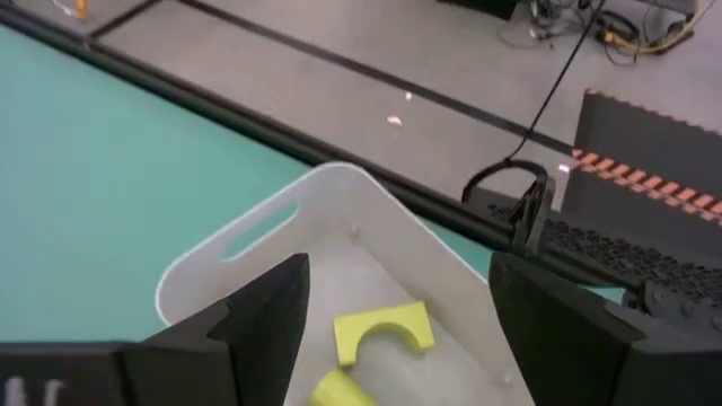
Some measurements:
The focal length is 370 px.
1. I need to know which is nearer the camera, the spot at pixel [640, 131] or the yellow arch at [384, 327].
The yellow arch at [384, 327].
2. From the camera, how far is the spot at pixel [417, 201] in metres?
0.303 m.
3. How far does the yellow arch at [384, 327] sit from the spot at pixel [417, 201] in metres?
0.110 m.
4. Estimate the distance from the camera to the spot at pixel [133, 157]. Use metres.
0.319 m.
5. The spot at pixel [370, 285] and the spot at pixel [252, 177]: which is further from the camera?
The spot at pixel [252, 177].
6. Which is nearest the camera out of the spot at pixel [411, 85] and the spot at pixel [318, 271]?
The spot at pixel [318, 271].
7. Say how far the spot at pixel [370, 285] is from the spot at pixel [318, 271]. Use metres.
0.040 m.
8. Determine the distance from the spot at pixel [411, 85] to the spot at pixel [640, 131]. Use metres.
1.037 m.
